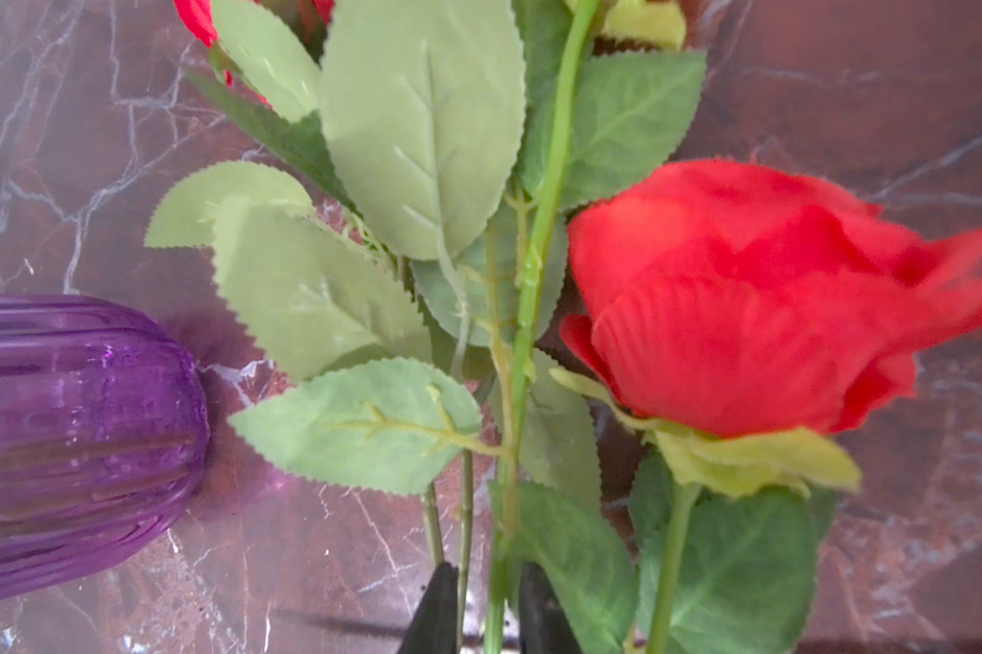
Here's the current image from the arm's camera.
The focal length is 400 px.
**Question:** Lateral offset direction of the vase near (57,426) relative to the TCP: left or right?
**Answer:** Left

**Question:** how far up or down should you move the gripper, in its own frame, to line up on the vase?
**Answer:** Up: 10 mm

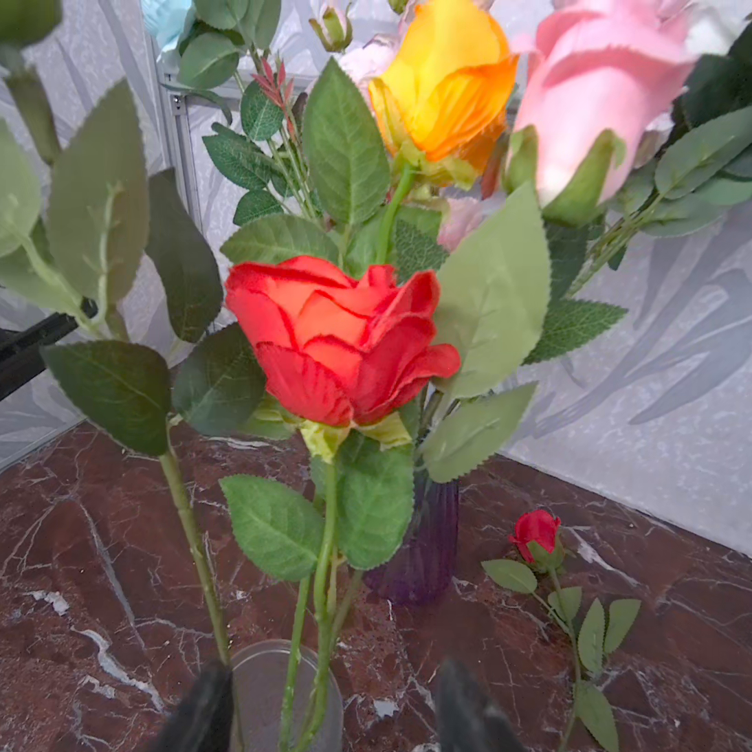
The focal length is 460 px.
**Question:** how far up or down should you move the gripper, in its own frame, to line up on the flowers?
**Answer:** Up: 44 mm

